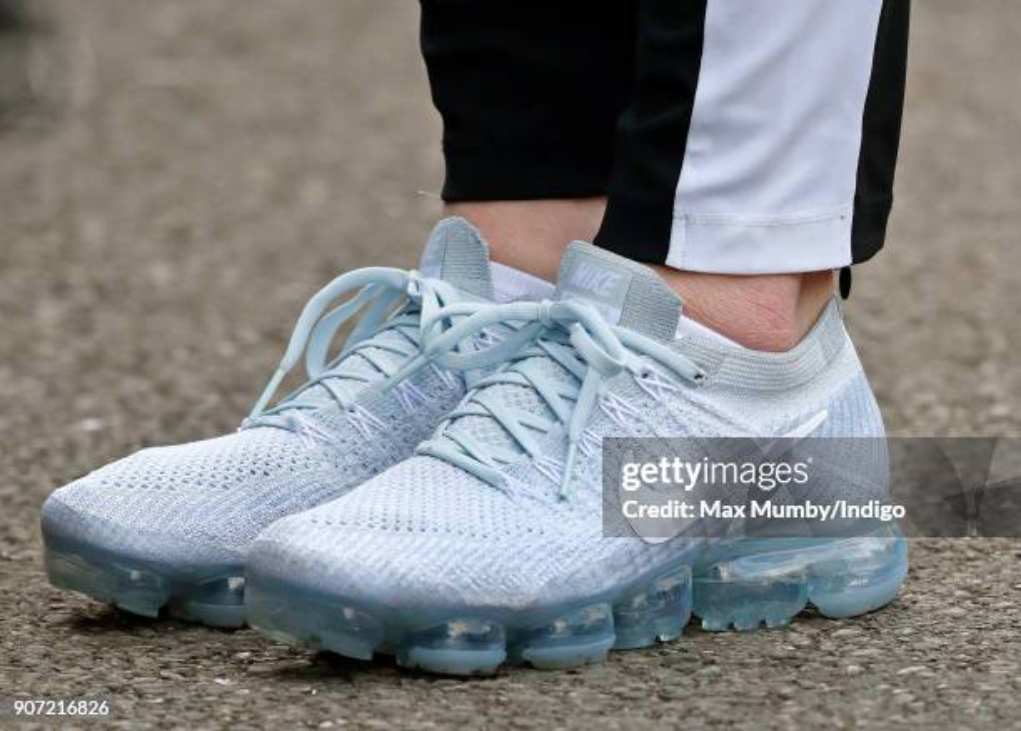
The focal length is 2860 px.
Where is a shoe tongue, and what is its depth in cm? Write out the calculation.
Pixel: (619, 291)
Endpoints: (563, 259), (676, 322)
Apparent span = √((676 − 563)² + (322 − 259)²) = 129 px
Real span ≈ 5.1 cm
Distance from the camera = focal length × real span / apparent span = 2860 × 5.1 / 129 = 113.1 cm
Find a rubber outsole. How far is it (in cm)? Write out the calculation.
Pixel: (613, 620)
Endpoints: (252, 625), (903, 574)
Apparent span = √((903 − 252)² + (625 − 574)²) = 653 px
Real span ≈ 25.4 cm
Distance from the camera = focal length × real span / apparent span = 2860 × 25.4 / 653 = 111.2 cm
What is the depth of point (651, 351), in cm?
110.8
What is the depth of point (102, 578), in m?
1.124
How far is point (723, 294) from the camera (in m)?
1.116
